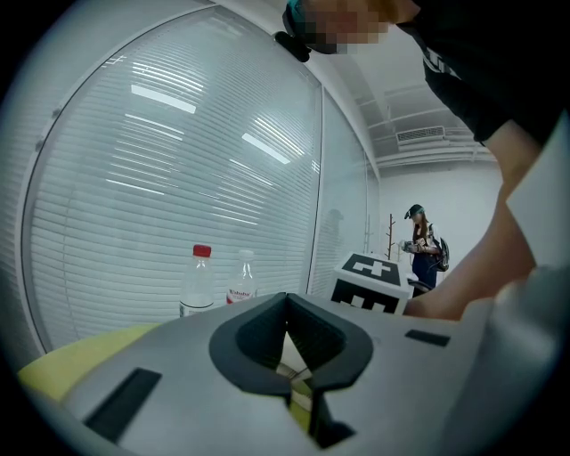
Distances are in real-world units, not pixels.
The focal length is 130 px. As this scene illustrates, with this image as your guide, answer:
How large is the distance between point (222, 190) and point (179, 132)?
22.7cm

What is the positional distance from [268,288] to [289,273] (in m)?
0.121

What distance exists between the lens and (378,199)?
2.231m

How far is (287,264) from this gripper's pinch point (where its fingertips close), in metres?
0.496

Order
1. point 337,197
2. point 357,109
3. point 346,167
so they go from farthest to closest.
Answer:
point 357,109 → point 346,167 → point 337,197

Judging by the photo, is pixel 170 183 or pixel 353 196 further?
pixel 353 196

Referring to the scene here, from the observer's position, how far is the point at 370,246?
167.4 cm

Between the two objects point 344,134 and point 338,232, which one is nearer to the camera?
point 338,232

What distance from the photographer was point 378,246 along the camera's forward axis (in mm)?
2110

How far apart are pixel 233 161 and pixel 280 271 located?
18.34 inches

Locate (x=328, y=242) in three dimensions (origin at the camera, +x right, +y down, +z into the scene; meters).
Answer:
(0.264, 0.095, 0.804)

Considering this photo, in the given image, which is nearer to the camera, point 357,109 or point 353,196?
point 353,196

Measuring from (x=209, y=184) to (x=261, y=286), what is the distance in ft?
1.346

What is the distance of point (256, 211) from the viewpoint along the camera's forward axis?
1.591 ft

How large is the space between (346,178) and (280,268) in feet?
3.093

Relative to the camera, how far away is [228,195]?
1.347 ft

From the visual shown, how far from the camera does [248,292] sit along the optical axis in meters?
0.251

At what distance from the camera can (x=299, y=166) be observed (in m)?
0.642

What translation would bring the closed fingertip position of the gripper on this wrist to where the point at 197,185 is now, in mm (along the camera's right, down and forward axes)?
(-266, -176, 233)

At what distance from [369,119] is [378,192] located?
4.703 feet

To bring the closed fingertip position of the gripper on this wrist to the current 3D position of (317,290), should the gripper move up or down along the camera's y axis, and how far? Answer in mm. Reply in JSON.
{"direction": "down", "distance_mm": 319}

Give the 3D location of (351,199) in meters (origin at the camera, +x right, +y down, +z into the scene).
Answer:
(0.580, -0.242, 1.103)

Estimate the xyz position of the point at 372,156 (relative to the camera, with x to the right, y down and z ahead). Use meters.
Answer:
(1.597, -1.305, 2.041)

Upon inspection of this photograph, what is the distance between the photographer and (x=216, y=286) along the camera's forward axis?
38.1 cm

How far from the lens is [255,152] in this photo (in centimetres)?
47.0

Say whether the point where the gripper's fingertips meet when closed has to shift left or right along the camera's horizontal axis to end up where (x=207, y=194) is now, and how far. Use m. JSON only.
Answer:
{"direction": "left", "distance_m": 0.243}

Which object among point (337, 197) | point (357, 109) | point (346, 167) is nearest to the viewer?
point (337, 197)
